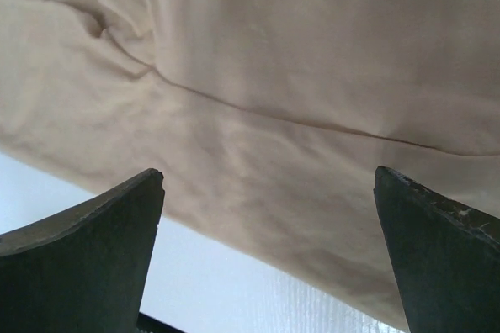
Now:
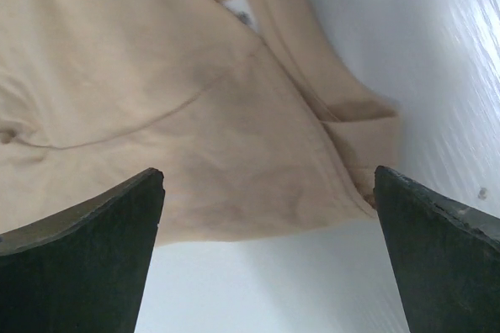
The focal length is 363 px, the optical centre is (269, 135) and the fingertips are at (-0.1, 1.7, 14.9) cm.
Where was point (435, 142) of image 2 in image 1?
out of view
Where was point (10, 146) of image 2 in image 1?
[98, 42]
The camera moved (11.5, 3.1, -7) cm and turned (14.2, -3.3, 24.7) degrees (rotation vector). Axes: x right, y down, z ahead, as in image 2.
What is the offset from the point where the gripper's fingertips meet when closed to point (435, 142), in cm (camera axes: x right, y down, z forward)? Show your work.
Same point in image 1: out of view, so can't triangulate
Estimated depth ≈ 17.1 cm
Right of the camera = (x - centre x) * depth / focal length = (435 - 269) * 17.1 / 363 = 7.8 cm
Down from the camera = (y - centre y) * depth / focal length = (142 - 135) * 17.1 / 363 = 0.3 cm
From the fingertips = (right, down, depth) - fingertips = (7.8, 0.3, 17.1) - (-0.1, 1.7, 14.9) = (7.9, -1.4, 2.2) cm
Is that point where the fingertips would close? no
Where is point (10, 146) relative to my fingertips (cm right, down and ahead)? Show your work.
Same point in image 1: (98, 42)
Lens distortion: small
With the camera's turn undone = (98, 42) rotated by (-14.2, 3.3, -24.7) degrees = (120, 205)
Disparity in x = 120 - 10 = 110 px
Pixels from centre = 120 - 269 = -149 px
Depth = (focal length * move right - pixels from centre * move ahead) / disparity = (363 * 11.5 - (-149) * (-7)) / 110 = (4174.5 - 1043) / 110 = 3131.5 / 110 = 28.5 cm
Right of the camera ≈ -20.6 cm
Down from the camera ≈ 0.9 cm
From the fingertips = (right, down, depth) - fingertips = (-20.6, 0.9, 28.5) - (-0.1, 1.7, 14.9) = (-20.5, -0.8, 13.6) cm
Is that point where the fingertips would close? no
